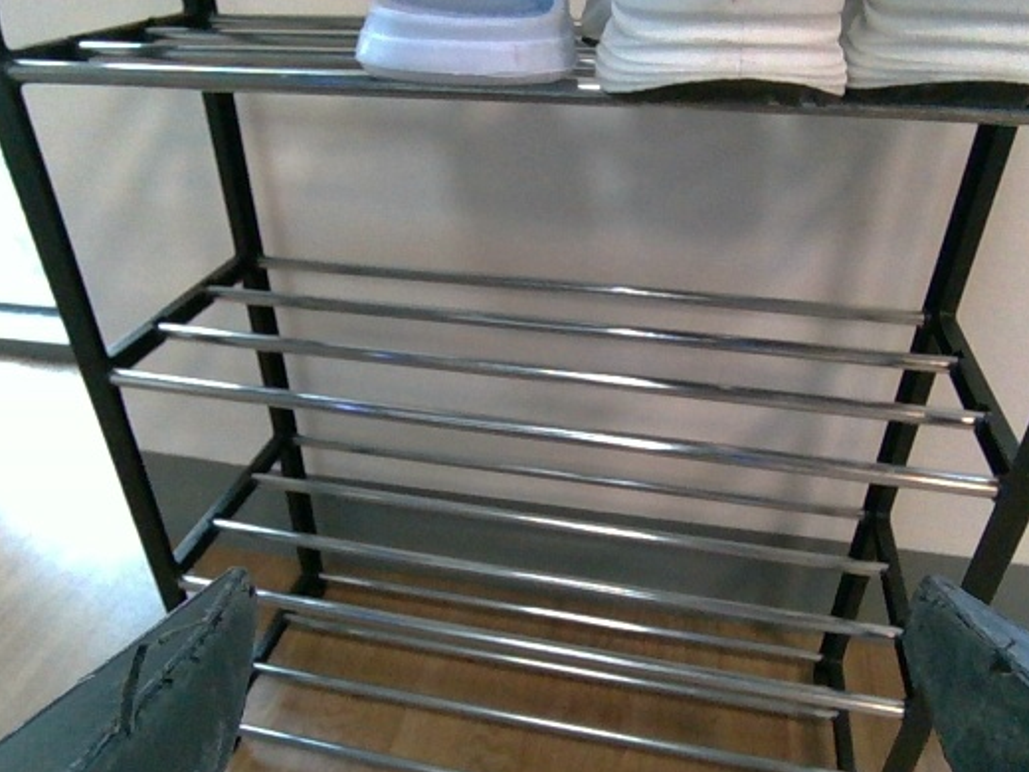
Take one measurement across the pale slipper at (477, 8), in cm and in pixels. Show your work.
Real span ≈ 8.2 cm
Edge pixels: (369, 8), (568, 8)
Apparent span = 568 − 369 = 199 px
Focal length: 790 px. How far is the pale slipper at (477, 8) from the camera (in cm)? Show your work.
Depth = focal length × real span / apparent span = 790 × 8.2 / 199 = 32.6 cm
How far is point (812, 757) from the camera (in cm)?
63.9
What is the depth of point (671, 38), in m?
0.274
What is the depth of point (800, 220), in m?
0.524
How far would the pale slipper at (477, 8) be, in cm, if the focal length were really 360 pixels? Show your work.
Depth = focal length × real span / apparent span = 360 × 8.2 / 199 = 14.8 cm
